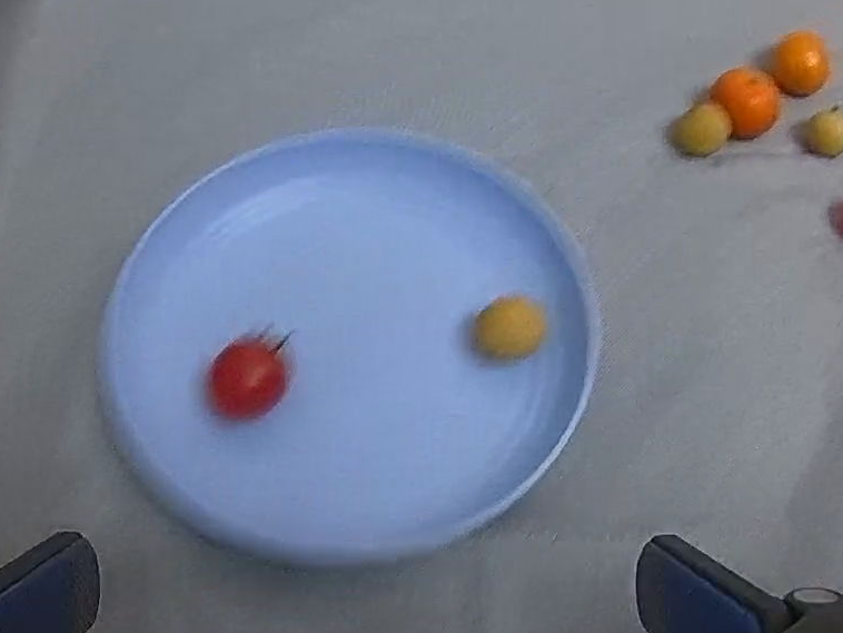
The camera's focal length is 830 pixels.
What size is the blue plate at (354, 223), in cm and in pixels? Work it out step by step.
True size ≈ 19.6 cm
Opposite edges: (101, 361), (598, 334)
Size in the image = √((598 - 101)² + (361 - 334)²) = 498 px
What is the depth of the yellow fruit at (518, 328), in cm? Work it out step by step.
True size ≈ 3.1 cm
Opposite edges: (470, 328), (547, 328)
Size in the image = 547 - 470 = 77 px
Depth = focal length · true size / size in the image = 830 · 3.1 / 77 = 33.4 cm
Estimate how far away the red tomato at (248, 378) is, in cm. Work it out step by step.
True size ≈ 3.3 cm
Opposite edges: (248, 335), (248, 422)
Size in the image = 422 - 335 = 87 px
Depth = focal length · true size / size in the image = 830 · 3.3 / 87 = 31.5 cm
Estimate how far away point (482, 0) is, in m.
0.456
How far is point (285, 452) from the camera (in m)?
0.317
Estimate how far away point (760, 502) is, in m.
0.300
